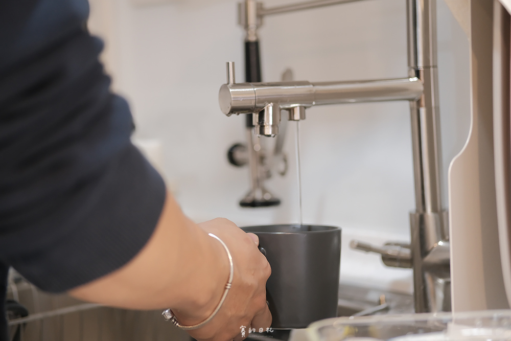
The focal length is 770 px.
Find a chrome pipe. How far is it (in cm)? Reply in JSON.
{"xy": [314, 94], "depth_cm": 68.5}
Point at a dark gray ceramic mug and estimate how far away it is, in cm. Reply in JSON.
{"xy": [300, 272], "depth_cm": 63.9}
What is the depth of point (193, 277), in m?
0.556
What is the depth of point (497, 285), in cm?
66.6
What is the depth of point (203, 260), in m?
0.565
